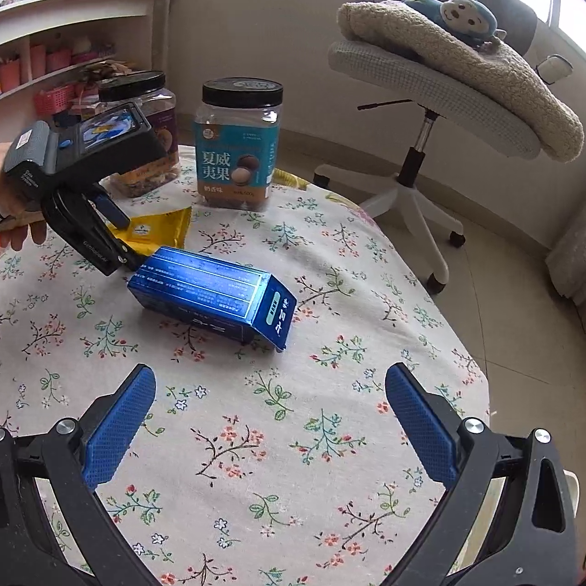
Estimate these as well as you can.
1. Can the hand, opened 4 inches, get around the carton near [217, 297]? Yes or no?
yes
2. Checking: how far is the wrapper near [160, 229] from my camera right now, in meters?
It's roughly 0.289 meters from the lens.
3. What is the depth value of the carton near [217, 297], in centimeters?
Close to 21.7 centimeters.
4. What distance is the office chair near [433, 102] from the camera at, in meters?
Depth: 0.365 meters.
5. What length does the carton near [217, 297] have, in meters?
Around 0.140 meters long.
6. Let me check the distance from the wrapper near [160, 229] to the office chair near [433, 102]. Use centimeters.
It comes to 49.6 centimeters.
